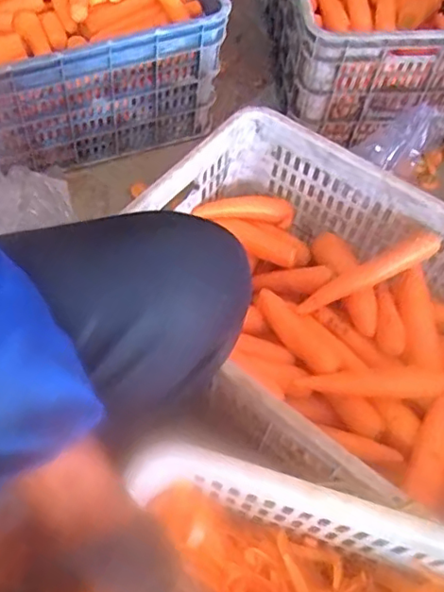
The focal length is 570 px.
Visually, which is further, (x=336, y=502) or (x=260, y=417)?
(x=260, y=417)

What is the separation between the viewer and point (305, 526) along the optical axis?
601 mm

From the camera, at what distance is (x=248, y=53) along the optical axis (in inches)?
51.27

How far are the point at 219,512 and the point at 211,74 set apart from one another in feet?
2.568

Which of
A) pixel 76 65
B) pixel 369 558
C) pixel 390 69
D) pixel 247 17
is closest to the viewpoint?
pixel 369 558

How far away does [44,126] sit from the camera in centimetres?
99.7

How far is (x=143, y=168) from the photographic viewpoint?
1149 mm

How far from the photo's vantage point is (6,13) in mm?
1013

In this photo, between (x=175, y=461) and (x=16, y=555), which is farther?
(x=16, y=555)

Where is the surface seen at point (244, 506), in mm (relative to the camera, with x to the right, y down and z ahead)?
(22, 219, 606)

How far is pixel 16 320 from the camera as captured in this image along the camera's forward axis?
0.372 meters

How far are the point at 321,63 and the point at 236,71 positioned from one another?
0.356m

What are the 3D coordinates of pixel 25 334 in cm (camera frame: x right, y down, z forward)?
(-13.2, 2.6, 37.1)

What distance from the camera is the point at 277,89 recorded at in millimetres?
1226

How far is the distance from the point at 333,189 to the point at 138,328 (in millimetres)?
503

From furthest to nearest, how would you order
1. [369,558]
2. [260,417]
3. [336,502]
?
[260,417]
[369,558]
[336,502]

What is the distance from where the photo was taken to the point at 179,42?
972 mm

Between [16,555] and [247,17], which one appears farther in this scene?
[247,17]

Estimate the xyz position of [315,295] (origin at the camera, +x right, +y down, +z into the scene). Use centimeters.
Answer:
(13.0, -0.2, 82.2)

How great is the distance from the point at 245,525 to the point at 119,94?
29.46 inches

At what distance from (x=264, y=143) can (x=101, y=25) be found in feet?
1.294

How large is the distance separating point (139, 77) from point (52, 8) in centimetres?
21.6

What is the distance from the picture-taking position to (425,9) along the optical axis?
1200 millimetres
